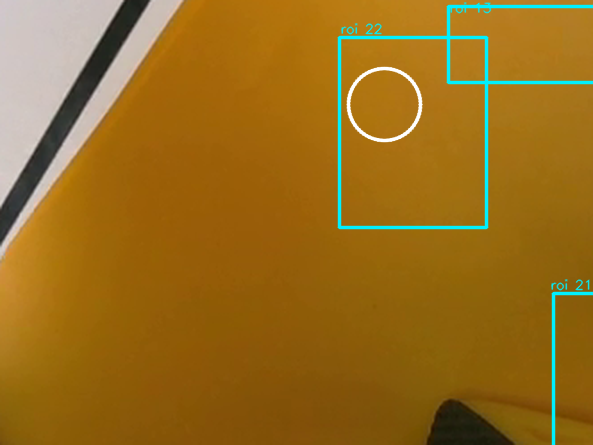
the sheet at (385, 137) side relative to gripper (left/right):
right
